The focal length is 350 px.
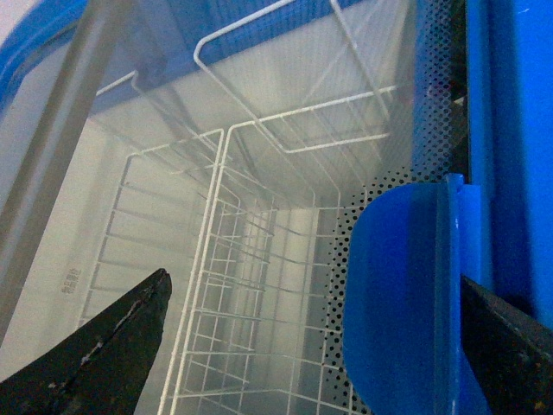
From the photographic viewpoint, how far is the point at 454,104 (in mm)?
138

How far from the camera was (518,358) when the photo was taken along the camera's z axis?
0.07 m

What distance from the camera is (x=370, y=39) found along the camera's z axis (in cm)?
24.8

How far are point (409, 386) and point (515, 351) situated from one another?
1.47 inches

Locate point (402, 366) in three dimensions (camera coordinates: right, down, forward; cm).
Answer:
(3.9, 4.7, 10.5)

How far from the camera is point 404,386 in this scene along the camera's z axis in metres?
0.10

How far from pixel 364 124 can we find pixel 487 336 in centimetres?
29.4

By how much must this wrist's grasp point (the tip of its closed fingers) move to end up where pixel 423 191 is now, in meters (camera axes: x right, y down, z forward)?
(0.045, -0.029, 0.023)

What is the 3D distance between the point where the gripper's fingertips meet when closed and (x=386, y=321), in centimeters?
3.3

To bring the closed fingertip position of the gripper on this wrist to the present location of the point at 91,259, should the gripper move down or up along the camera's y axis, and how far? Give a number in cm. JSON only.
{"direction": "down", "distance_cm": 4.5}

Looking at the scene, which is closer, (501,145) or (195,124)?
(501,145)

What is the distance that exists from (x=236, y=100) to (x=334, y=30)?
139 millimetres

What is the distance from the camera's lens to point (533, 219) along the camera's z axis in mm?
96

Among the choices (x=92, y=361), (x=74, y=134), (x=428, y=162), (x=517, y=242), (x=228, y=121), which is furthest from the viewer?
(x=228, y=121)

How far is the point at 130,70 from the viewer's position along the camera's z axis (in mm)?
347

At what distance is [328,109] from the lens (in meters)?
0.34

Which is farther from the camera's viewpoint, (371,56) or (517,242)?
(371,56)

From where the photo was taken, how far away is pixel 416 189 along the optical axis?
126mm

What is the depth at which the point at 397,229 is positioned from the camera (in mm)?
123

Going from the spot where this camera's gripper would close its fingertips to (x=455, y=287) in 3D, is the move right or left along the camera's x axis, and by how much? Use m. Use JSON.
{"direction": "right", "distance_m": 0.040}

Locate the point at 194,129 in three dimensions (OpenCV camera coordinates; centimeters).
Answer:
(-10.5, -10.8, 44.5)

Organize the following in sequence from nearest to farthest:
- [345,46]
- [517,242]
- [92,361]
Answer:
[92,361] → [517,242] → [345,46]

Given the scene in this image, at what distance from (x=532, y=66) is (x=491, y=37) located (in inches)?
1.11

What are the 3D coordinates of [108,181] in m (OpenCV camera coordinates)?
(-0.246, -0.046, 0.505)

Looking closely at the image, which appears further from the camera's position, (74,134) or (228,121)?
(228,121)

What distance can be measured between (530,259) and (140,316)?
10.2 centimetres

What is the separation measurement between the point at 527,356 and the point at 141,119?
0.46m
